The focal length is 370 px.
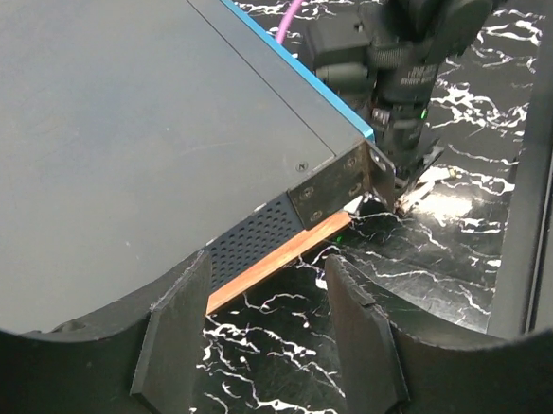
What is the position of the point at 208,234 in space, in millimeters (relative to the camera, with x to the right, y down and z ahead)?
(-29, 12, 157)

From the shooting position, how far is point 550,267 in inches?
16.64

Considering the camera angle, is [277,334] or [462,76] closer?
[277,334]

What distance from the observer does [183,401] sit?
0.114m

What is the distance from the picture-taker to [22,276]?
17.5cm

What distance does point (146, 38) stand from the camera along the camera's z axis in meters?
0.239

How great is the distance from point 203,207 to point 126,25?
168 mm

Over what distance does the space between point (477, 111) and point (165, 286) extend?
1.816 feet

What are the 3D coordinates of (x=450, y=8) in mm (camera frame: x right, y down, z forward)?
(115, -131, 246)

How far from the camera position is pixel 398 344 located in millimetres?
69

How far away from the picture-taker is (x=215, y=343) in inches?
18.48

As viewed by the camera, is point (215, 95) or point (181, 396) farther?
point (215, 95)

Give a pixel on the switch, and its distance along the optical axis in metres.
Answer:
(112, 129), 0.207 metres

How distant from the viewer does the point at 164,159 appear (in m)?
0.185

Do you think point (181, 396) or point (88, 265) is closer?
point (181, 396)

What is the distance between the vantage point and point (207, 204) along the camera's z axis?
0.540ft

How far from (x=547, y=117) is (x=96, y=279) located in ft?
1.937

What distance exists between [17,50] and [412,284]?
0.455 metres
